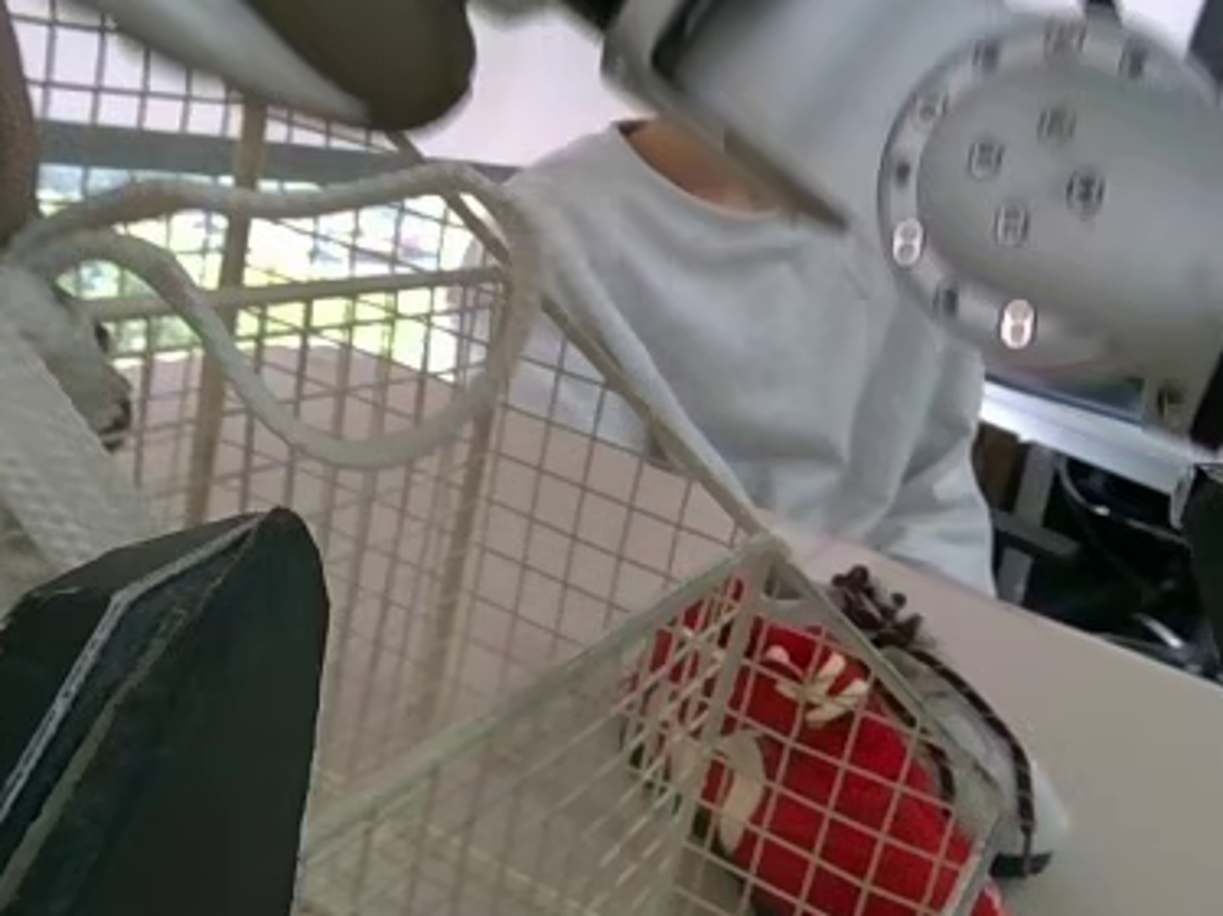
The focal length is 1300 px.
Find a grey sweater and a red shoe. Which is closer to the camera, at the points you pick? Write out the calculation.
Grey sweater: at (768, 334), depth ≈ 90.6 cm
Red shoe: at (826, 806), depth ≈ 36.8 cm
Comparison: 36.8 < 90.6
Closer to the camera: red shoe
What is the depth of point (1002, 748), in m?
0.415
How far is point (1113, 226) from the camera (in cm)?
18.7
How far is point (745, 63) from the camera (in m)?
0.198
